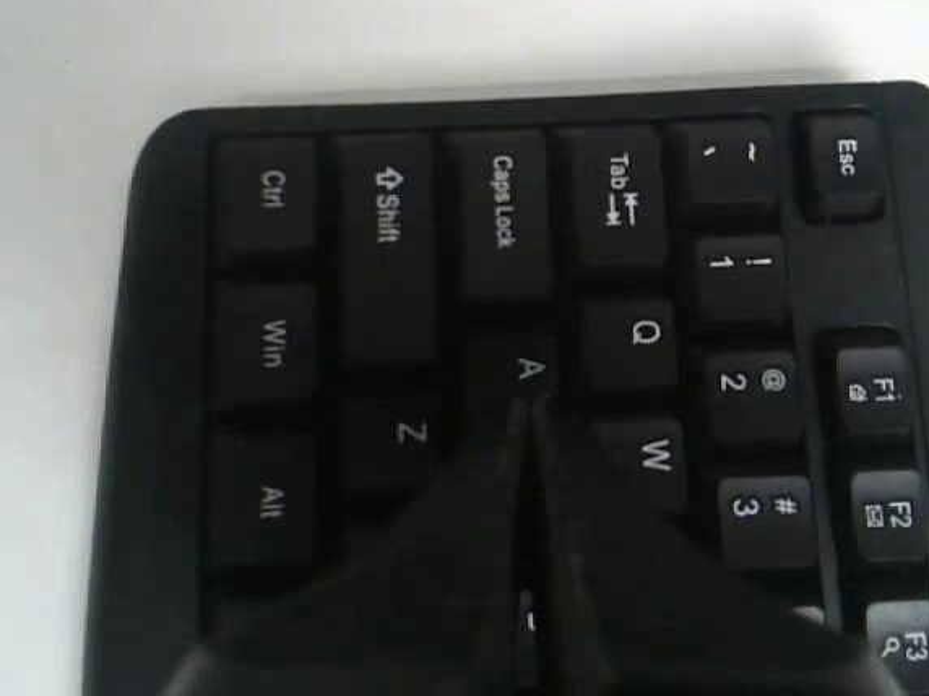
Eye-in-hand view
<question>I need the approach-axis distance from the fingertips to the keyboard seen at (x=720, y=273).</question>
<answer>Estimated 20 millimeters.</answer>
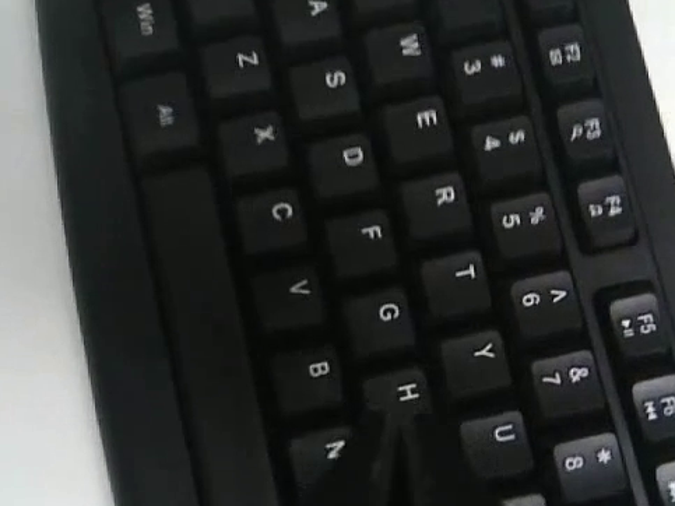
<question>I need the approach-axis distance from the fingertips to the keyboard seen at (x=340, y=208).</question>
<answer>Estimated 58 millimeters.</answer>
